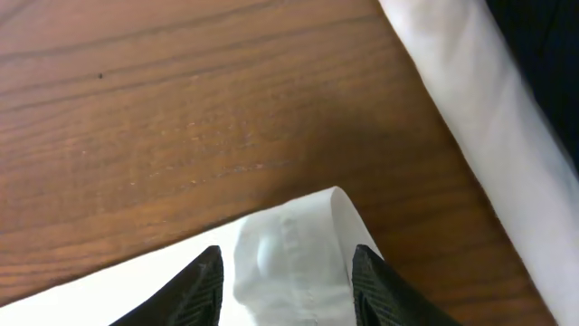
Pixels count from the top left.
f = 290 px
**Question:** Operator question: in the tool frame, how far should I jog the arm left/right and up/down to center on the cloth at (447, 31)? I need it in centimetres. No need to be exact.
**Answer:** Right: 6 cm; up: 7 cm.

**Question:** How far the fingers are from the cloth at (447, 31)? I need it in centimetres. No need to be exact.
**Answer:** 10 cm.

